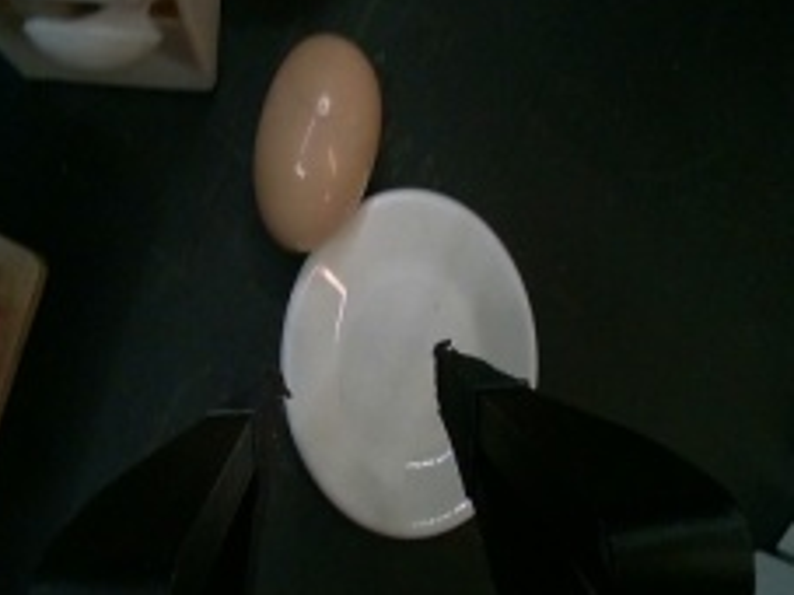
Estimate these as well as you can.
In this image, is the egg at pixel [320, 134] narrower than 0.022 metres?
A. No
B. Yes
A
